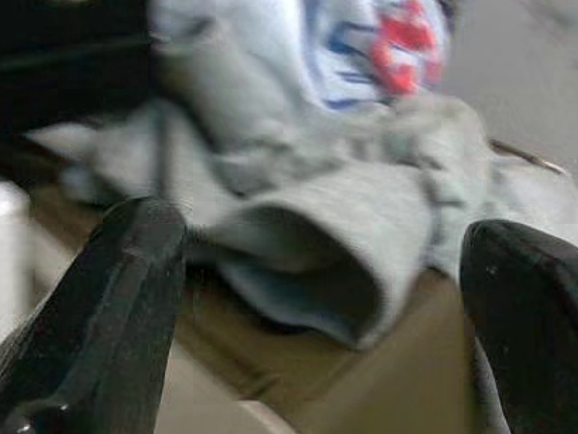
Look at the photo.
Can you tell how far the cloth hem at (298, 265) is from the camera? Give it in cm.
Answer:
Roughly 22.8 cm from the viewpoint.
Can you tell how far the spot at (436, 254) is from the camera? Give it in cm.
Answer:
Roughly 24.9 cm from the viewpoint.
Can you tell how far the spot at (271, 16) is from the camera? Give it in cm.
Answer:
Roughly 30.0 cm from the viewpoint.
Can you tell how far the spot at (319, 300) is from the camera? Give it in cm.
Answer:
Roughly 23.2 cm from the viewpoint.
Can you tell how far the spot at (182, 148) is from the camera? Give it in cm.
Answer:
Roughly 25.7 cm from the viewpoint.
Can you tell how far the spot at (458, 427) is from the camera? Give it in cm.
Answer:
Roughly 32.2 cm from the viewpoint.
